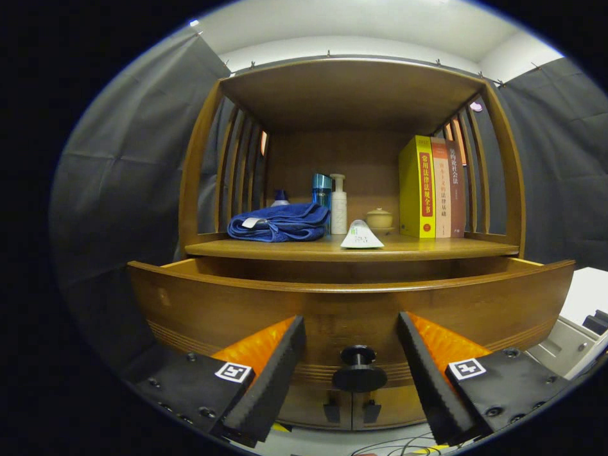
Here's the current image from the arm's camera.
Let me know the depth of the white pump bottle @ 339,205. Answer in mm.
Roughly 567mm from the viewpoint.
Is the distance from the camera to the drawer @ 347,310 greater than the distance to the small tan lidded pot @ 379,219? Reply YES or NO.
NO.
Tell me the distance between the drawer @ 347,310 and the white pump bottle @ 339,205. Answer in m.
Just about 0.454m.
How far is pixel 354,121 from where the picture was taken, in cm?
54.0cm, roughly.
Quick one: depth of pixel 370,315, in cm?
About 13.8cm.
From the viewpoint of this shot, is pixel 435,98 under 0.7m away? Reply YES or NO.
YES.
